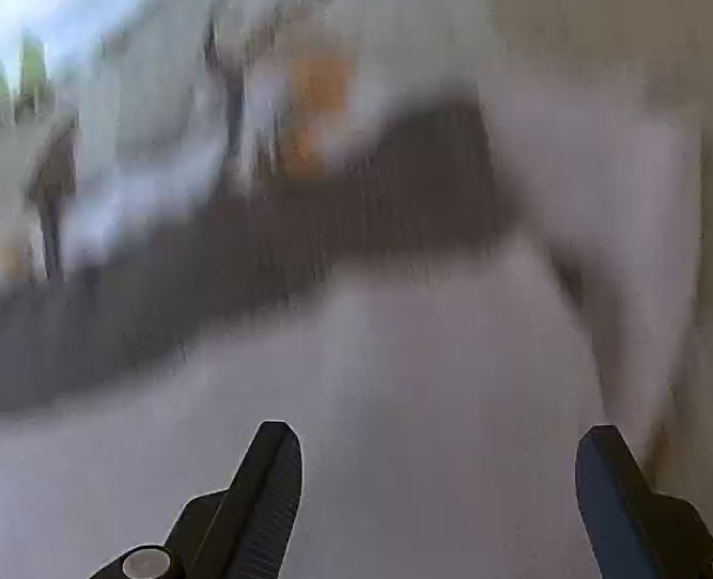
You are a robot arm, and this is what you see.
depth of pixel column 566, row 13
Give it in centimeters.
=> It's about 22.0 centimeters away.
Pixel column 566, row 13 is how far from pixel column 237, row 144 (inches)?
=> approx 5.7 inches
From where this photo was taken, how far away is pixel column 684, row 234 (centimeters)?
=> Maybe 16.6 centimeters.
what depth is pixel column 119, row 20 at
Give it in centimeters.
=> Looks like 41.6 centimeters.
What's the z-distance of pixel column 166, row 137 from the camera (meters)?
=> Roughly 0.328 meters from the viewpoint.
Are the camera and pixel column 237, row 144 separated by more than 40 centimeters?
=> No
